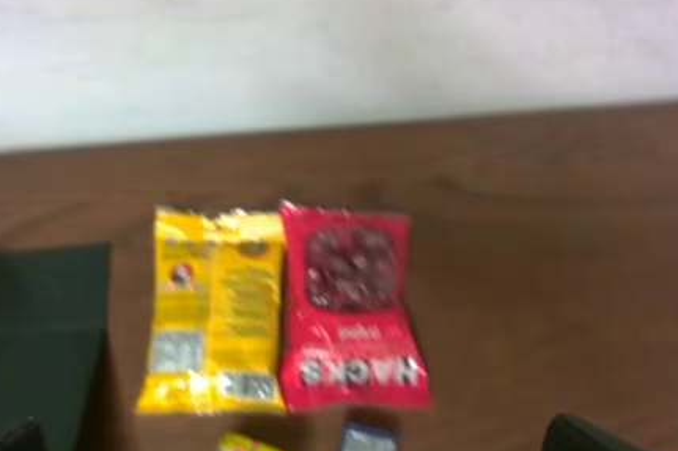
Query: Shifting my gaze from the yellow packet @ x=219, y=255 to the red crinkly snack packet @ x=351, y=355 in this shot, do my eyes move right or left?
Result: right
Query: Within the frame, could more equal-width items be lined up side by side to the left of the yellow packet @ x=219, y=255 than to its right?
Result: no
